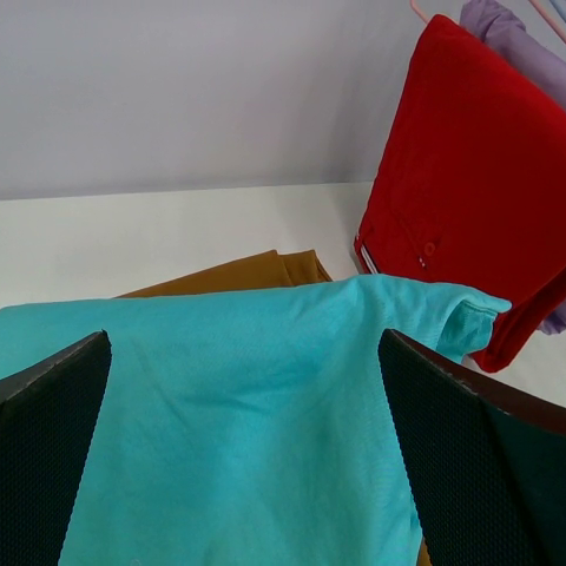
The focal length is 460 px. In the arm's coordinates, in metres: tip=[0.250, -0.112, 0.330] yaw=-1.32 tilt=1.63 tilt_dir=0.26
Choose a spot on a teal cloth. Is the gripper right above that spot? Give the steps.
Teal cloth: at (245, 447)
Spot straight below the gripper: (234, 467)
Gap right in the picture ≈ 0.005 m
Gap up in the picture ≈ 0.008 m
Picture right, in the arm's axes = (cos(yaw), sin(yaw)) = (cos(-1.32), sin(-1.32)) = (0.248, -0.969)
Picture up, in the arm's axes = (-sin(yaw), cos(yaw)) = (0.969, 0.248)
Move = gap right · picture right + gap up · picture up = 0.005 · (0.248, -0.969) + 0.008 · (0.969, 0.248) = (0.009, -0.003) m
Goal = tip + move = (0.250, -0.112) + (0.009, -0.003) = (0.259, -0.115) m
Distance to move = √(0.009² + (-0.003)²) = 0.009 m
Lined up (within 0.02 m)? 0.009 < 0.02, so yes
